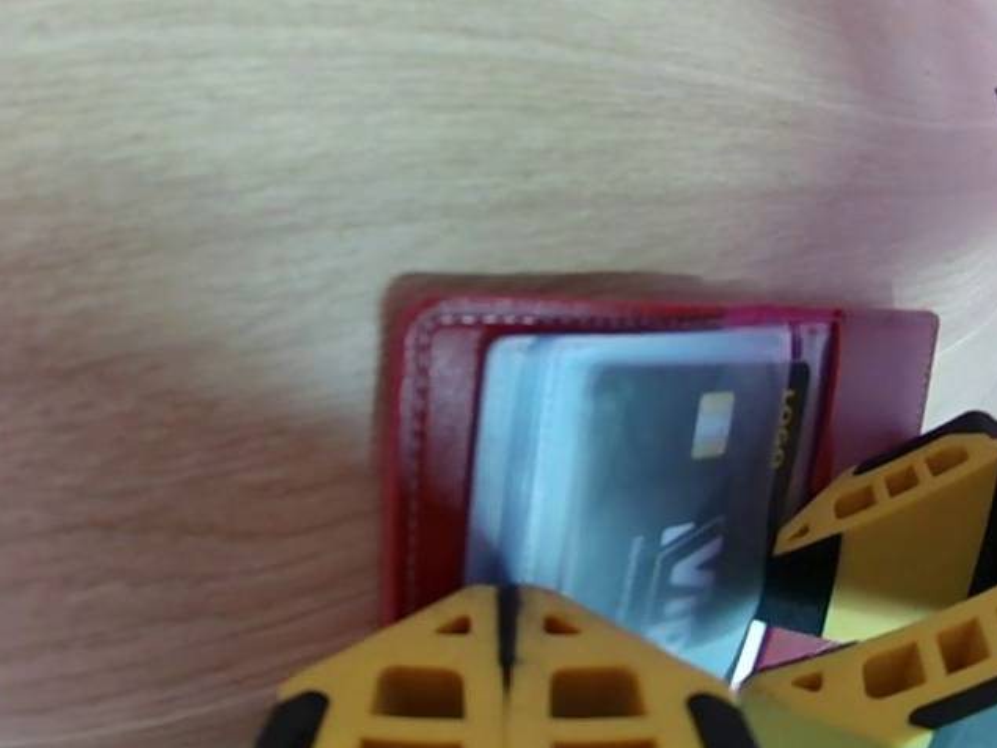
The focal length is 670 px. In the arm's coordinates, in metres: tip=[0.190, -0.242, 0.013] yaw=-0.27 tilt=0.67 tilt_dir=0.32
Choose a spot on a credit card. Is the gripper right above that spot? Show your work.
Credit card: pixel (647, 472)
Where the gripper would land: (477, 588)
Gap right in the picture: about 0.026 m
Gap up in the picture: about 0.018 m
Picture right, in the arm's axes = (cos(yaw), sin(yaw)) = (cos(-0.27), sin(-0.27)) = (0.964, -0.267)
Picture up, in the arm's axes = (-sin(yaw), cos(yaw)) = (0.267, 0.964)
Move = gap right * picture right + gap up * picture up = 0.026 * (0.964, -0.267) + 0.018 * (0.267, 0.964) = (0.030, 0.010) m
Target = tip + move = (0.190, -0.242) + (0.030, 0.010) = (0.220, -0.232) m
Distance to move = sqrt(0.030^2 + 0.010^2) = 0.032 m
Lined up (within 0.02 m)? 0.032 >= 0.02, so no
